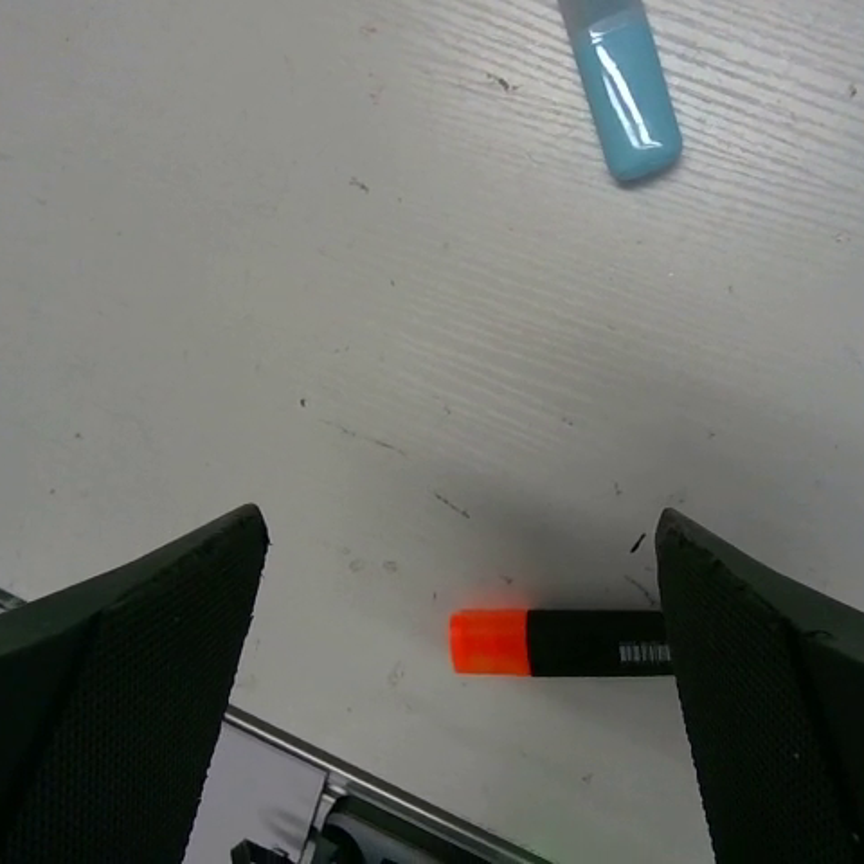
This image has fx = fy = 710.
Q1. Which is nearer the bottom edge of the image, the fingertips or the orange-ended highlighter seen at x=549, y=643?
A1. the orange-ended highlighter seen at x=549, y=643

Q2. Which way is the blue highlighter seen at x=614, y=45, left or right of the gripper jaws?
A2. right

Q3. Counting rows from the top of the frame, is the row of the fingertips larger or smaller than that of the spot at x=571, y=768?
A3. smaller

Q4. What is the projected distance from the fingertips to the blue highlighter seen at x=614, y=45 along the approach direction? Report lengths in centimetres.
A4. 14.6 cm

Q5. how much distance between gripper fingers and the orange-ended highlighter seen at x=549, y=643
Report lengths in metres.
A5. 0.136 m

